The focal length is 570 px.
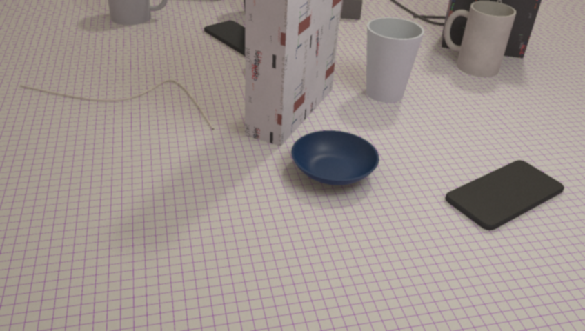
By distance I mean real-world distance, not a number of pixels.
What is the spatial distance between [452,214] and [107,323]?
1.328 ft

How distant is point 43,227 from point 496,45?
2.455 feet

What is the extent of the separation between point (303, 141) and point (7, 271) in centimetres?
37.7

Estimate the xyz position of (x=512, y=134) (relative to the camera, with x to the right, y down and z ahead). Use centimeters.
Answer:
(32.5, -4.5, 83.5)

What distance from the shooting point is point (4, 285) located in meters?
0.555

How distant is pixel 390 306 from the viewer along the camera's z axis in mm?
559

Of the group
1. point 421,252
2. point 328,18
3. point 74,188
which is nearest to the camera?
point 421,252

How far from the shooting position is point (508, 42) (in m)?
1.046

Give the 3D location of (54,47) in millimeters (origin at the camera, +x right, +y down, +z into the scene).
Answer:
(-417, -207, 993)

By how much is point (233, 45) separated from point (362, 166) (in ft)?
1.335

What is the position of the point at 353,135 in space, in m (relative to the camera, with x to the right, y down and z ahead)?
(0.082, -0.040, 0.760)

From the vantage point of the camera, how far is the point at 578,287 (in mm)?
593

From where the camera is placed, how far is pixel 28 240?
0.607 m

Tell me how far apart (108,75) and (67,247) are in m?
0.398

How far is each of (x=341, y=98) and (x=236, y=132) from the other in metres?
0.193

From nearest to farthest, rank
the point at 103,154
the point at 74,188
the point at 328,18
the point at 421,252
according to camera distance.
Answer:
the point at 421,252
the point at 74,188
the point at 103,154
the point at 328,18

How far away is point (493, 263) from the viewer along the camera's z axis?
0.615 m

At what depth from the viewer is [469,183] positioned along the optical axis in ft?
2.356

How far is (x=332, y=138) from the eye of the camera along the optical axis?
766 mm

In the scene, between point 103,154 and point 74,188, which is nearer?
point 74,188

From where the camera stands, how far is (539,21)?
4.006 ft

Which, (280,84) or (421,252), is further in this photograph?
(280,84)
